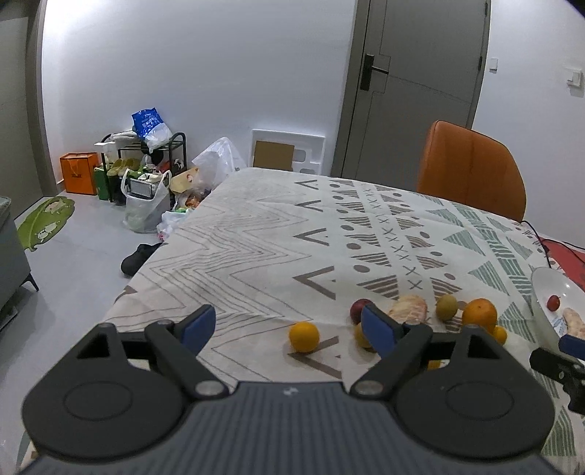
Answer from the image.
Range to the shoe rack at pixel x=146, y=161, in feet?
Somewhere near 5.1 feet.
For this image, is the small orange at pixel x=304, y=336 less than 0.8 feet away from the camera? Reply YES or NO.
YES
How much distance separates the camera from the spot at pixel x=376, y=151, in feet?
5.2 feet or so.
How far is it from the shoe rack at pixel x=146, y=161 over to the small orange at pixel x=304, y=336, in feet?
Just about 5.8 feet.
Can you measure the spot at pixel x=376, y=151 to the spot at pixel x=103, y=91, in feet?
Around 6.6 feet, point to point.
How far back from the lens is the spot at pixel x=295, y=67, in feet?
Approximately 4.4 feet.
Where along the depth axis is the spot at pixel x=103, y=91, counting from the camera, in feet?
The spot at pixel x=103, y=91 sits about 4.7 feet away.
